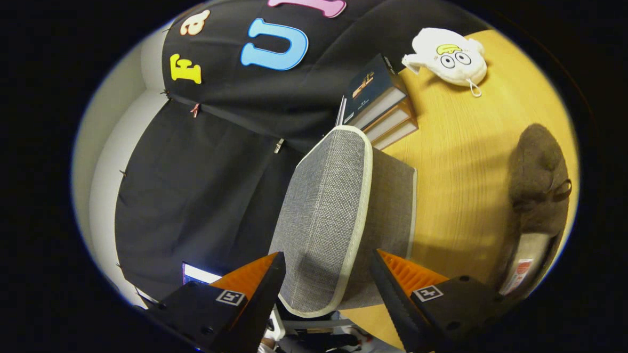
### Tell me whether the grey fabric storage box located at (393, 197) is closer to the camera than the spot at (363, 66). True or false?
True

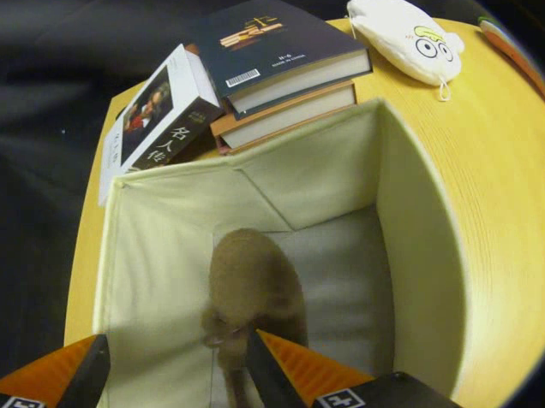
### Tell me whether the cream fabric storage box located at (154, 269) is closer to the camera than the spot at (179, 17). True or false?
True

